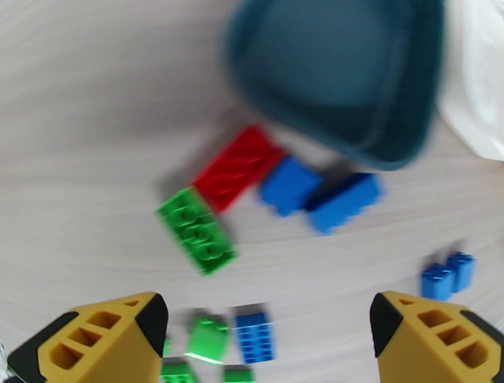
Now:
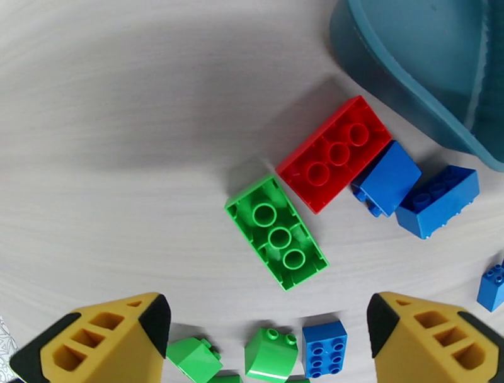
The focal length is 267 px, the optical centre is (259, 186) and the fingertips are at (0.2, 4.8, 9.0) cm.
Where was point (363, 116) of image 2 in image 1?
[259, 138]
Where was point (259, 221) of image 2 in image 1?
[181, 221]
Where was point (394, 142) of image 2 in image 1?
[288, 156]
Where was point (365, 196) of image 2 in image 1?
[268, 201]
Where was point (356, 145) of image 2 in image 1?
[251, 160]
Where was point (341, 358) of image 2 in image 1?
[272, 345]
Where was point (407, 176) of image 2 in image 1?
[302, 183]
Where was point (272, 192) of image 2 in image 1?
[189, 199]
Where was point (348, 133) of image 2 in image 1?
[245, 152]
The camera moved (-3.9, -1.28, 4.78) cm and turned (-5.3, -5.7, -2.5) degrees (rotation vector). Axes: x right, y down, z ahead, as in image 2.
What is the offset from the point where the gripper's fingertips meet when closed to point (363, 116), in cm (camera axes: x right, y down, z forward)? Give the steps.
Same point in image 1: (259, 138)
Lens distortion: too large to triangulate
Estimated depth ~ 13.2 cm
Right of the camera ~ 5.7 cm
Down from the camera ~ -3.8 cm
Offset = (right, down, depth) - fingertips = (5.7, -3.8, 13.2) - (0.2, 4.8, 9.0) = (5.5, -8.6, 4.2) cm
Between the fingers? no
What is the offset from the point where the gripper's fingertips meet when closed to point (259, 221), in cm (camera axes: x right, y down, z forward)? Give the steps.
Same point in image 1: (181, 221)
Lens distortion: too large to triangulate
Estimated depth ~ 14.1 cm
Right of the camera = (x - centre x) * depth / focal length = (259 - 259) * 14.1 / 267 = 0.0 cm
Down from the camera = (y - centre y) * depth / focal length = (221 - 186) * 14.1 / 267 = 1.8 cm
Offset = (right, down, depth) - fingertips = (0.0, 1.8, 14.1) - (0.2, 4.8, 9.0) = (-0.2, -3.0, 5.1) cm
Between the fingers? no
